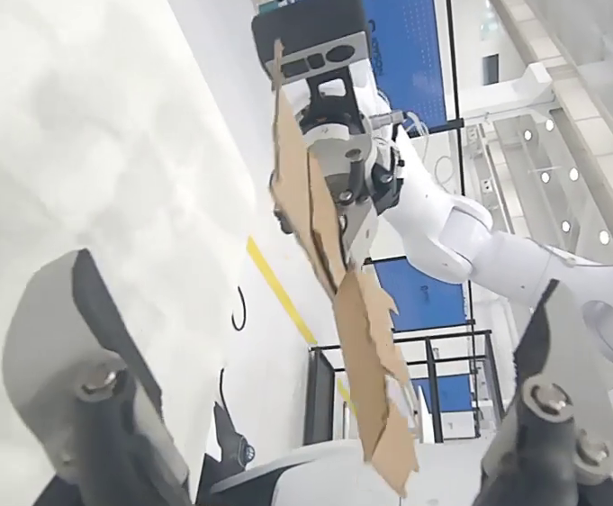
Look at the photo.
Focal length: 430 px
Question: Please report the distance between the lens and the surface at (x=357, y=453).
Answer: Looks like 58 centimeters.

Question: What's the depth of the surface at (x=576, y=210) in this frame?
Answer: About 532 centimeters.

Question: For this image, determine the depth of the surface at (x=266, y=346).
Answer: Approximately 211 centimeters.

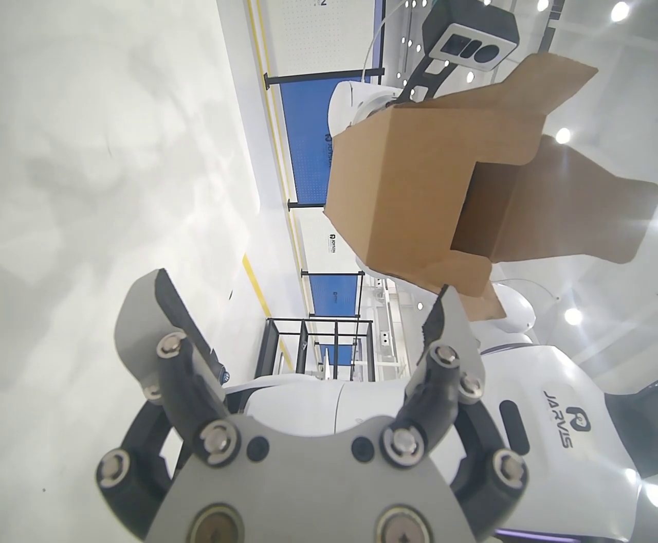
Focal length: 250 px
Question: Please report the distance between the lens and the surface at (x=58, y=133).
Answer: Looks like 16 centimeters.

Question: What's the depth of the surface at (x=559, y=239) in this frame?
Answer: About 12 centimeters.

Question: For this image, determine the depth of the surface at (x=103, y=359).
Answer: Approximately 20 centimeters.

